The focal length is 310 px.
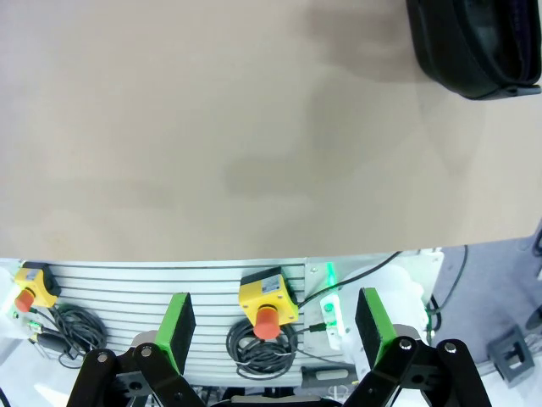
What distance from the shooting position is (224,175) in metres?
0.26

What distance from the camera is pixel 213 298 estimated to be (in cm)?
52.6

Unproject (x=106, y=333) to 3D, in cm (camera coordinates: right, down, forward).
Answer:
(-38.2, 28.5, 60.2)

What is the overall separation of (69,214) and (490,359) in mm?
3008

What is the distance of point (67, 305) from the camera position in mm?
559

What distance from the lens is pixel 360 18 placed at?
194mm

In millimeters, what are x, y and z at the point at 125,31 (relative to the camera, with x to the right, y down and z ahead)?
(-115, -141, 196)

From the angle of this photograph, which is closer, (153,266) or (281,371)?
(153,266)

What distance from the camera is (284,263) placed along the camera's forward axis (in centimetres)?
48.3

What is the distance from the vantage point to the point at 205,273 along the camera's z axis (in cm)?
49.8

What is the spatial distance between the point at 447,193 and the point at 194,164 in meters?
0.24

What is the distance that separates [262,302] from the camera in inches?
17.69

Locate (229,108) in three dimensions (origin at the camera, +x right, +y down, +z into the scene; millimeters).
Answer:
(-32, -80, 232)

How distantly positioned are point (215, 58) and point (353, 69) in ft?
0.35

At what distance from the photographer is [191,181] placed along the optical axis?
0.26m

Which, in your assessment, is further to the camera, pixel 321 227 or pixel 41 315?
pixel 41 315

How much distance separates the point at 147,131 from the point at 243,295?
304 millimetres

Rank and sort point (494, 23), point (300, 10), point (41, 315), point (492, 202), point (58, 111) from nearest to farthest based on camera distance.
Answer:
point (494, 23) → point (300, 10) → point (58, 111) → point (492, 202) → point (41, 315)

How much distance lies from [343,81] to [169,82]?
0.446 feet

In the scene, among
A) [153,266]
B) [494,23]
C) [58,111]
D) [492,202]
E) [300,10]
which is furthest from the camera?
[153,266]

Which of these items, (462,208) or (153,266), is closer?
(462,208)

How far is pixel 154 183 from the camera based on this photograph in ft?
0.87

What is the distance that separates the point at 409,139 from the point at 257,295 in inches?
12.39
